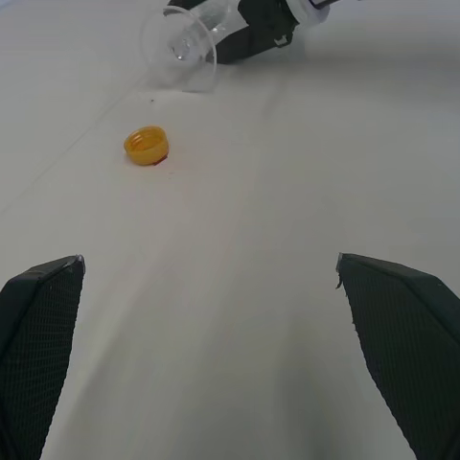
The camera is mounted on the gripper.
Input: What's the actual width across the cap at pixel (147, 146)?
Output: 3.2cm
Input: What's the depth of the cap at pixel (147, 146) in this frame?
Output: 28.5cm
